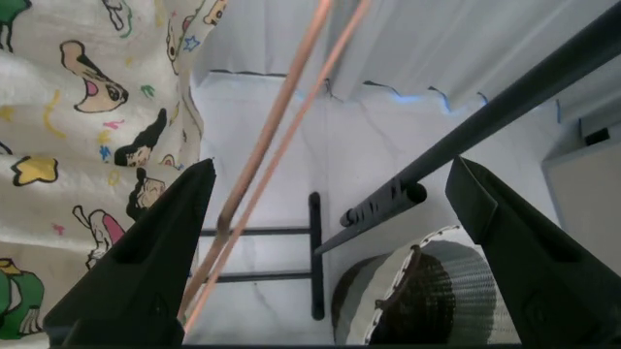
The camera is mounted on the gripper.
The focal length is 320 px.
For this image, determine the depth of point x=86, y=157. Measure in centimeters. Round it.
Estimated at 21 centimeters.
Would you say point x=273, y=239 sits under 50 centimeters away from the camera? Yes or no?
no
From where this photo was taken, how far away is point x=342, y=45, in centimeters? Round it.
95 centimeters or so.
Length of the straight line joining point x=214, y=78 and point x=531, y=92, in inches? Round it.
Roughly 45 inches.
